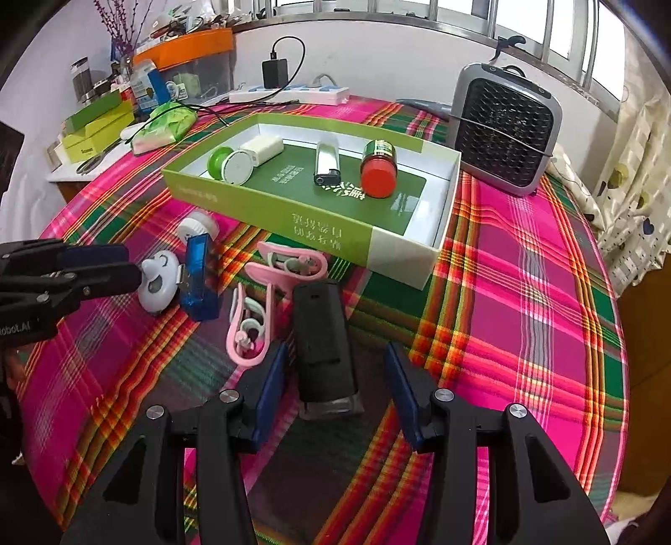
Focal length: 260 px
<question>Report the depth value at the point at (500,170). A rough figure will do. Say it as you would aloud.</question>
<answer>Twenty-one centimetres.</answer>
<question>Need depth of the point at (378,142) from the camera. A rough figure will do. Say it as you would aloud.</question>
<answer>Twenty centimetres.</answer>
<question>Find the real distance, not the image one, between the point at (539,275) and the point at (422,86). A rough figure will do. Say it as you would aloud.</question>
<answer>Fifty-four centimetres.</answer>
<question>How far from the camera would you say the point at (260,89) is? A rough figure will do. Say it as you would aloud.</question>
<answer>Forty-one centimetres.</answer>
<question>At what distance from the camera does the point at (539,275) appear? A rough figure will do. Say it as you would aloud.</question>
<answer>Sixteen centimetres.</answer>
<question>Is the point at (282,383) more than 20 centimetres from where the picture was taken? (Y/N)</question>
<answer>N.</answer>
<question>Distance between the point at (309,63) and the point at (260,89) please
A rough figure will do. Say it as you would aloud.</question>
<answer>Twenty centimetres.</answer>
